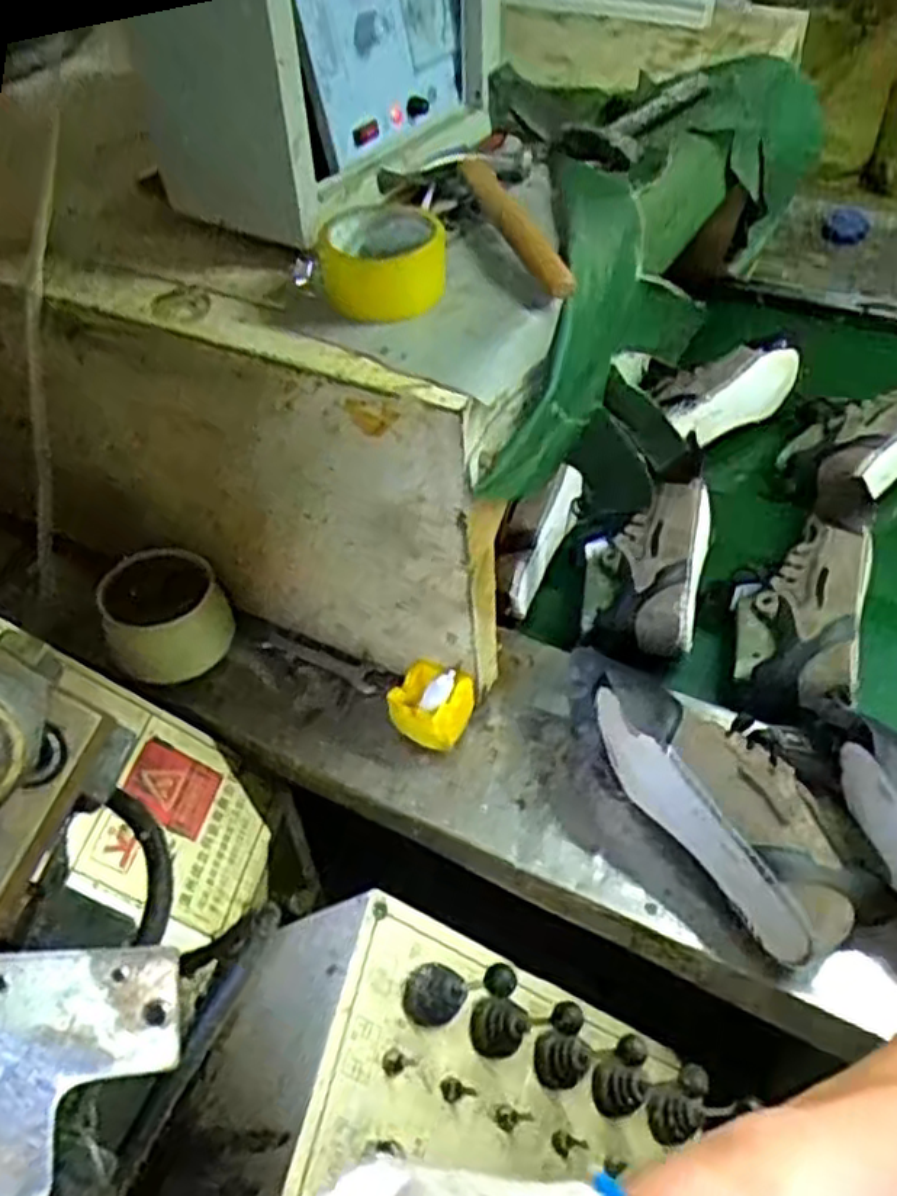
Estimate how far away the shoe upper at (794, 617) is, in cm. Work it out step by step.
Endpoints: (811, 514), (785, 721)
True size: about 21.4 cm
Size in the image = sqrt((811 - 785)^2 + (721 - 514)^2) = 209 px
Focal length: about 950 px
Distance from the camera = focal length * true size / size in the image = 950 * 21.4 / 209 = 97.3 cm
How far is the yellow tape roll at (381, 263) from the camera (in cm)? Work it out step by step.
Endpoints: (316, 263), (446, 263)
True size: about 10.2 cm
Size in the image = 446 - 316 = 130 px
Distance from the camera = focal length * true size / size in the image = 950 * 10.2 / 130 = 74.5 cm
